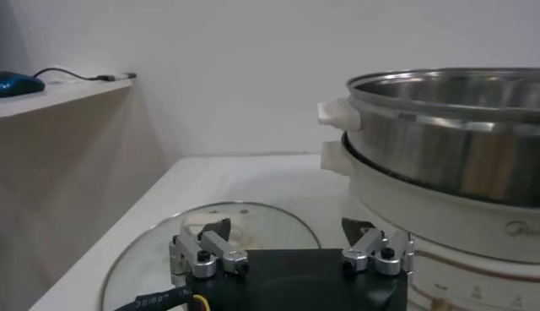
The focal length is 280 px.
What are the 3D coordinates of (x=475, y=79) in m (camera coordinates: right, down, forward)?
(0.299, -0.116, 0.401)

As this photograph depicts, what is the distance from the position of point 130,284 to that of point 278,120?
1.579 feet

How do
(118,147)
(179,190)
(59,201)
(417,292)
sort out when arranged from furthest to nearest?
(59,201) → (118,147) → (179,190) → (417,292)

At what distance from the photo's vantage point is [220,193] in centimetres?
56.3

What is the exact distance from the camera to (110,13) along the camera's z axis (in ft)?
2.114

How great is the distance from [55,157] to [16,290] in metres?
0.685

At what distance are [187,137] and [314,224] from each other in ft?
1.485

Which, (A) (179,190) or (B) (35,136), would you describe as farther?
(B) (35,136)

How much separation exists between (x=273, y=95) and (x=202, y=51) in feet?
0.651

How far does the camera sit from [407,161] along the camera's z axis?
249mm

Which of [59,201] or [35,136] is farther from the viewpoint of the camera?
[59,201]

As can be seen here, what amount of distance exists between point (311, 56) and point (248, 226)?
1.358 ft

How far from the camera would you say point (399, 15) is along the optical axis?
22.93 inches

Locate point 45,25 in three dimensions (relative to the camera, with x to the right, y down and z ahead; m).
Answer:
(-0.546, -0.325, 0.670)

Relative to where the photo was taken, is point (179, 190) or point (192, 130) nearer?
point (179, 190)

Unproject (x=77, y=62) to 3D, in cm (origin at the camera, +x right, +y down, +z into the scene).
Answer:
(-48.9, -24.8, 69.9)

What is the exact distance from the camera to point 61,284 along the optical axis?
36.0 centimetres

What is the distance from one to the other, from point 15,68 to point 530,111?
101.4 centimetres

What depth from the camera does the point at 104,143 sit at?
2.567 ft

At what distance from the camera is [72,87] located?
572 mm

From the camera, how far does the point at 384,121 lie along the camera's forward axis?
261 millimetres

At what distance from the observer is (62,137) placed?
2.578 feet

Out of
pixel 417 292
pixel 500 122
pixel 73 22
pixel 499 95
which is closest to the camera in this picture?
pixel 500 122
